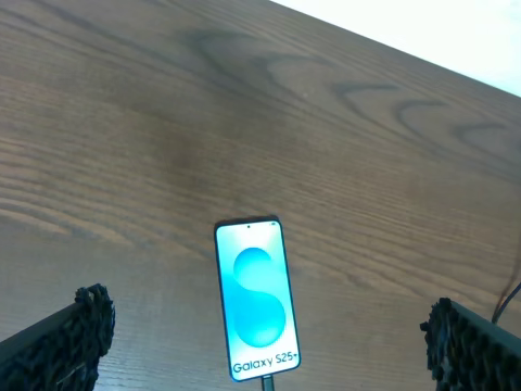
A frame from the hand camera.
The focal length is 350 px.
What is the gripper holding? The gripper isn't holding anything.
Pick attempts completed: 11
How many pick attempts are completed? 11 pick attempts
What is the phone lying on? The phone is lying on a brown wood-grain surface.
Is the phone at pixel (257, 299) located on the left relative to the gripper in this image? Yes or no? yes
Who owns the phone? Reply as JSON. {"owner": null, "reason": "can't tell from the photo"}
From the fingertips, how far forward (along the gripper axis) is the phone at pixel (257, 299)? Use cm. ~21.2 cm
